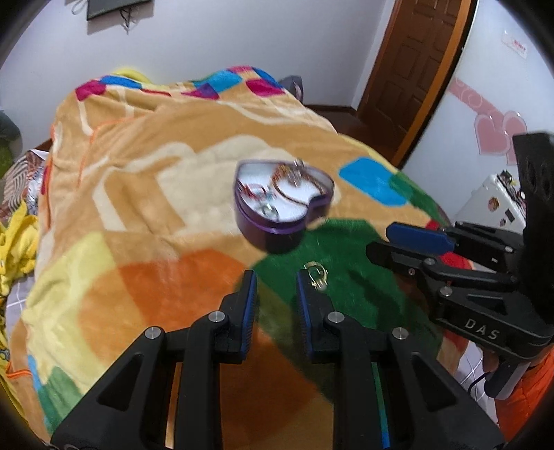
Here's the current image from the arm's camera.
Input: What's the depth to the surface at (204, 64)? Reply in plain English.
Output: 102.5 centimetres, roughly.
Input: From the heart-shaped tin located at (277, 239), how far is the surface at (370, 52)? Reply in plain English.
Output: About 225.1 centimetres apart.
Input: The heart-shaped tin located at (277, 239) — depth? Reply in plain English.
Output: Depth: 16.8 centimetres.
